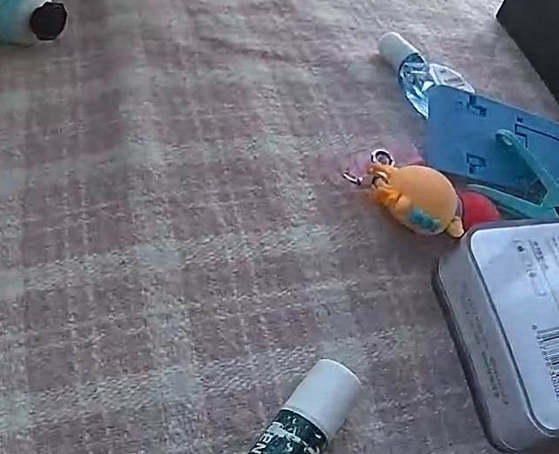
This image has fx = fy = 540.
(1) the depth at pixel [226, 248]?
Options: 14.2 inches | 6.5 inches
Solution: 6.5 inches
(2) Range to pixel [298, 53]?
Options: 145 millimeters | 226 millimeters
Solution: 226 millimeters
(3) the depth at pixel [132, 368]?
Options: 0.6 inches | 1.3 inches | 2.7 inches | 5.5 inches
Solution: 5.5 inches
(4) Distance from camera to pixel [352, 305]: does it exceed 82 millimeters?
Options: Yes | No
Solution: Yes
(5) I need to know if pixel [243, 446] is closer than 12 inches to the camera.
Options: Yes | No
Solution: Yes
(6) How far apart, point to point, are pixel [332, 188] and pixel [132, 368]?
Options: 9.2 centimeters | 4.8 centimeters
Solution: 9.2 centimeters
